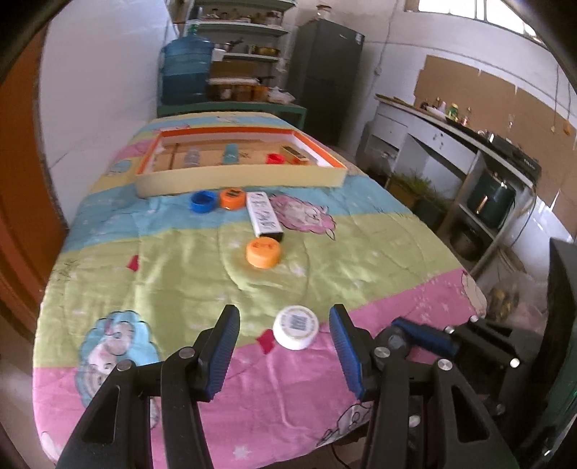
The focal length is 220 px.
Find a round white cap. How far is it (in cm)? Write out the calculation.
Position in the image: (295, 328)
Edge pixels: (276, 316), (314, 338)
Size in the image = √((314 − 276)² + (338 − 316)²) = 44 px
Actual size ≈ 2.9 cm
Distance from the camera = focal length × actual size / size in the image = 220 × 2.9 / 44 = 14.5 cm
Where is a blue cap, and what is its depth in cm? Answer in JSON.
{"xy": [203, 201], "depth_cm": 24.0}
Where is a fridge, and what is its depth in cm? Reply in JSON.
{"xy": [315, 72], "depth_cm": 159.5}
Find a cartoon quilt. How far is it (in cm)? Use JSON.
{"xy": [145, 274], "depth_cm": 15.6}
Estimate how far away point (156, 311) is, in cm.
13.6
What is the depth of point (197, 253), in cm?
18.6
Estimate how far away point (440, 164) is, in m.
1.211
